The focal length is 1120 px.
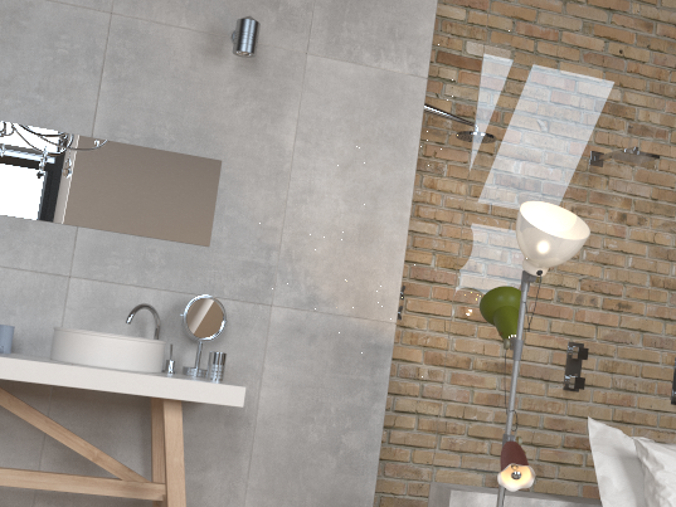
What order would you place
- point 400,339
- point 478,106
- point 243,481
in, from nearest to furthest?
point 478,106, point 243,481, point 400,339

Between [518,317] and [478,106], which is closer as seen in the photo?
[518,317]

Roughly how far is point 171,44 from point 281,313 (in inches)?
49.4

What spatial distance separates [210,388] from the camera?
4.19m

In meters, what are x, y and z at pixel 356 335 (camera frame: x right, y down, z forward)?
(0.08, 0.36, 4.95)

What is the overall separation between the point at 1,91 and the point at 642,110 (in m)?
2.66

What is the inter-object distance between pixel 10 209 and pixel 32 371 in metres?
0.85

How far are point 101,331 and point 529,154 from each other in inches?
75.1

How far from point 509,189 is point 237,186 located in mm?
1174

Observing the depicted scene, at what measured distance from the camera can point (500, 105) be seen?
4.51 meters

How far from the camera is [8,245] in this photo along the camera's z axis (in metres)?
4.55

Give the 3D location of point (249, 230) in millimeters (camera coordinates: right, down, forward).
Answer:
(-382, -99, 4836)

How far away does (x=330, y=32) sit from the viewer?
498 cm

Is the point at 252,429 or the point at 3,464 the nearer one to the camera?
the point at 3,464

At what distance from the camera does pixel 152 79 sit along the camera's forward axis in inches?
187

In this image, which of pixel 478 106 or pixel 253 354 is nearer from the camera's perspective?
pixel 478 106

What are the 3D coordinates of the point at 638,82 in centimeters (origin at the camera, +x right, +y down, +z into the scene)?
(126, -72, 469)

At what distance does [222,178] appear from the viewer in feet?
15.8

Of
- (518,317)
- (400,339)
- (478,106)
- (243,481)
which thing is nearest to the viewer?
(518,317)

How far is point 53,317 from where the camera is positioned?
15.1 feet

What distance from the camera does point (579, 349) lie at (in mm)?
4555

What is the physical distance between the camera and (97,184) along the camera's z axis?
15.3 ft

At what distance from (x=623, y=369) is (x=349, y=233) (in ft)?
4.29
